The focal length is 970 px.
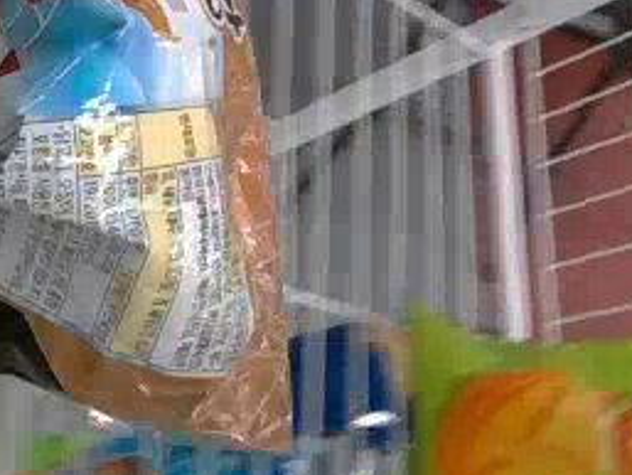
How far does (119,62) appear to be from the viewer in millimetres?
159

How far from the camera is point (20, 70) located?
156 millimetres

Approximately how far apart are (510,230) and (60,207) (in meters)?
0.360

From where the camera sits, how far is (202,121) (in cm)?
17.0

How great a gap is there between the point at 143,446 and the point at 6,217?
1.230 feet

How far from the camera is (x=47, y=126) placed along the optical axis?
15.4cm

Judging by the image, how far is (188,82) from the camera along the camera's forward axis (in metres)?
0.168

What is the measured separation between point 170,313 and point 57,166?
0.032 metres

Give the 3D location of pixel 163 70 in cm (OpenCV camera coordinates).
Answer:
(-2.6, -2.9, 16.4)

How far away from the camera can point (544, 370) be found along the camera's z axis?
14.25 inches

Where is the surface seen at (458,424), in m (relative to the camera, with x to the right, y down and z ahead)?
(0.051, 0.067, 0.365)

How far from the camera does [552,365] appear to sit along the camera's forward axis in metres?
0.364

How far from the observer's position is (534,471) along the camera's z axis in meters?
0.344

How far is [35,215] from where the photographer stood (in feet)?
0.511

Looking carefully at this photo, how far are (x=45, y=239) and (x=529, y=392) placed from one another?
23.8 centimetres

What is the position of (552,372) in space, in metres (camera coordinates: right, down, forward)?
(0.084, 0.048, 0.359)
